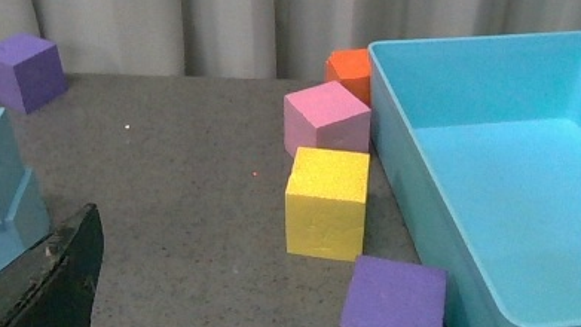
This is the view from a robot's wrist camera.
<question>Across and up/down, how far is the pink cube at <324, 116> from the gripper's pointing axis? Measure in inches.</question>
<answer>It's 1.0 in to the right and 8.2 in down.</answer>
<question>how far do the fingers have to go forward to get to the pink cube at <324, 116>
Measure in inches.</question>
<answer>About 14.0 in, forward only.</answer>
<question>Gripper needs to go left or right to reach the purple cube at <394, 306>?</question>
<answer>Easy: right.</answer>
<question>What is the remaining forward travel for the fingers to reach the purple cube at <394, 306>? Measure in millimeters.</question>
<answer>157 mm ahead.</answer>
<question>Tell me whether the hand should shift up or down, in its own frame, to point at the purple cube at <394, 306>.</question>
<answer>Move the gripper down.</answer>
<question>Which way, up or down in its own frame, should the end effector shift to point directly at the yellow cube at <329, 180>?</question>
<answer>Shift down.</answer>
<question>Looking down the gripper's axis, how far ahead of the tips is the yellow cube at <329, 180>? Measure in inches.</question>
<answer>Estimated 10.4 in.</answer>
